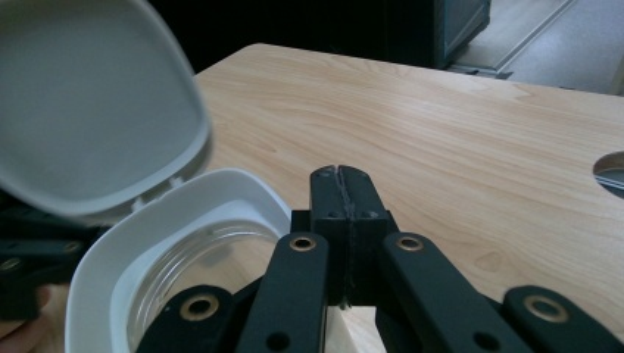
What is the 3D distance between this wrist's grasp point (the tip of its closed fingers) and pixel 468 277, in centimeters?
11.2

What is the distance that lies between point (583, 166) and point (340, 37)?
48.70 inches

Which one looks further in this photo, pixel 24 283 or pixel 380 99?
pixel 380 99

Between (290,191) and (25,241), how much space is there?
165 mm

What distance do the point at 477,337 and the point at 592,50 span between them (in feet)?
5.913

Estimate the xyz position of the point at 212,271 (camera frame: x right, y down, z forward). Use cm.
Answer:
(-7.0, 6.7, 22.6)

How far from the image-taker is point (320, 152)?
29.4cm

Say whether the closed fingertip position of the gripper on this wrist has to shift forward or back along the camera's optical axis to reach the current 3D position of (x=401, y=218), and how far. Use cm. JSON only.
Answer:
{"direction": "forward", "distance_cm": 10.5}

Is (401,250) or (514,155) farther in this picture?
(514,155)

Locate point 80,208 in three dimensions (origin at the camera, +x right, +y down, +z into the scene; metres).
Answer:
(-0.114, 0.016, 0.157)

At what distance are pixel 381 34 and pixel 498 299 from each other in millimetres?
1296

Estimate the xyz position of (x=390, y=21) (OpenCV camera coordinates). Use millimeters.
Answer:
(310, -606, 1246)

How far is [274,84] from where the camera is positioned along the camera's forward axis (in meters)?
0.425

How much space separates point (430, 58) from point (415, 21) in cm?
16.7

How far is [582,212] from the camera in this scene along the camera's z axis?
0.186m

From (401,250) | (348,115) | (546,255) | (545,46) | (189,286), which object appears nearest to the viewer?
(401,250)

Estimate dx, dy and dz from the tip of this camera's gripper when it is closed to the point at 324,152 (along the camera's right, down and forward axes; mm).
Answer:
(3, -28, 179)

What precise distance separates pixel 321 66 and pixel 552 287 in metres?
0.350

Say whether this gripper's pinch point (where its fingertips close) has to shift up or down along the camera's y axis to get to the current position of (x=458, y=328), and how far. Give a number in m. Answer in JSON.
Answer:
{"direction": "down", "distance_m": 0.017}

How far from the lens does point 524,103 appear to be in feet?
0.883

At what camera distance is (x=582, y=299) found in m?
0.155

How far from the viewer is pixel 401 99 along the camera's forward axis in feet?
1.053

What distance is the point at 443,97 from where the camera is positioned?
0.305 m

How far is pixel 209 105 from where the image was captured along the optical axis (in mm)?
432

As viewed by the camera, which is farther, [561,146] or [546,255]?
[561,146]

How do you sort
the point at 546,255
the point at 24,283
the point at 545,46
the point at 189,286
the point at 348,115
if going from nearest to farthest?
1. the point at 24,283
2. the point at 546,255
3. the point at 189,286
4. the point at 348,115
5. the point at 545,46

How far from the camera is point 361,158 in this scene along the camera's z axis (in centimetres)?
27.3
